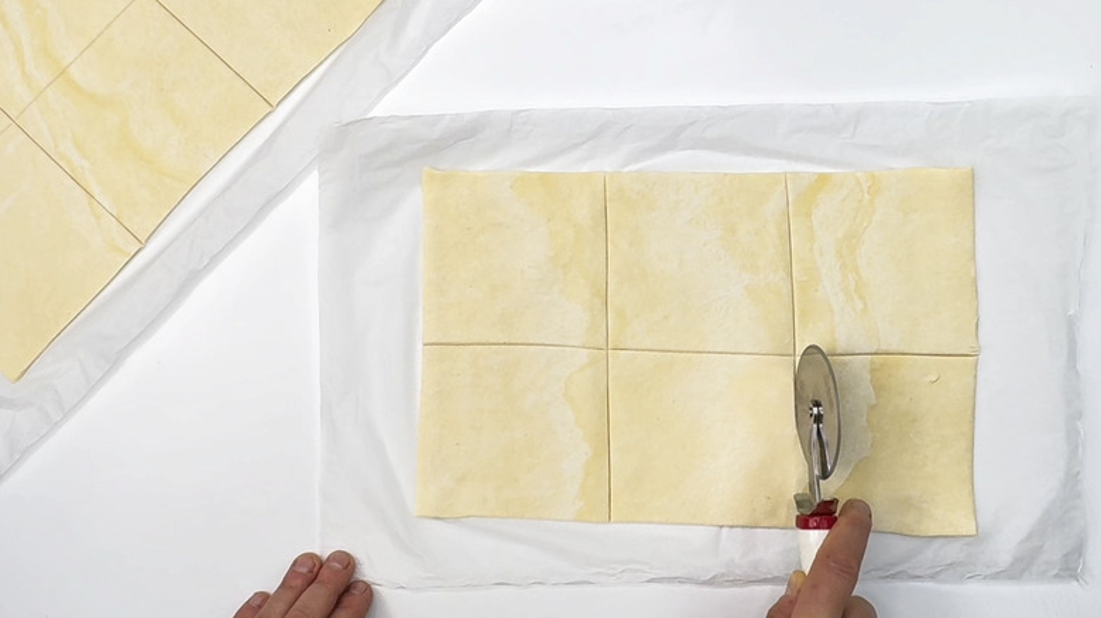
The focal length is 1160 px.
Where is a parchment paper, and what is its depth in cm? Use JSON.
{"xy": [709, 140], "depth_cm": 78.9}
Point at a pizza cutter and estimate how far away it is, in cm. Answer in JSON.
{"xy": [815, 447], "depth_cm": 71.1}
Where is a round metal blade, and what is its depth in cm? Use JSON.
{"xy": [826, 397], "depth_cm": 71.9}
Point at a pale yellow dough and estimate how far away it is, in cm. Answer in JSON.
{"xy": [698, 313], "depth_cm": 77.4}
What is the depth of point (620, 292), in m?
0.777
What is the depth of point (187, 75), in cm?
82.1
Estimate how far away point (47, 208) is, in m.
0.821
